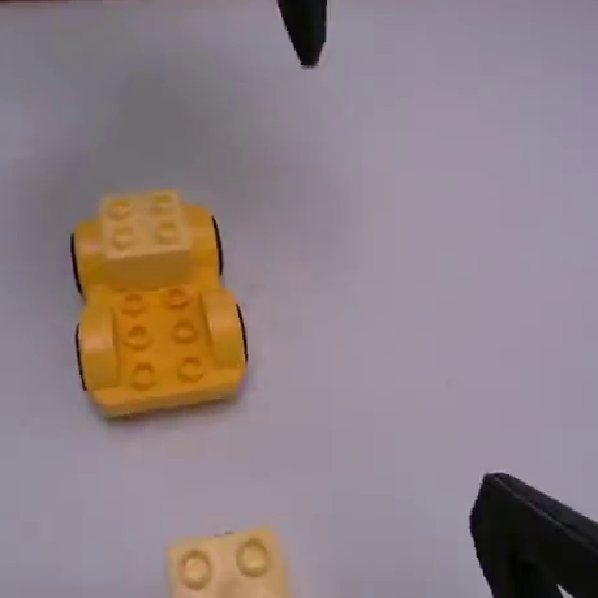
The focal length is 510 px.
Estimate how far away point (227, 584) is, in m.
0.136
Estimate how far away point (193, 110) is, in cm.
31.6
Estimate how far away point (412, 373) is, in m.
0.204
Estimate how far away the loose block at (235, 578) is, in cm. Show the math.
Real span ≈ 3.2 cm
Edge pixels: (169, 584), (286, 575)
Span in pixels = sqrt((286 - 169)^2 + (584 - 575)^2) = 117 px
Distance = focal length * real span / span in pixels = 510 * 3.2 / 117 = 13.9 cm
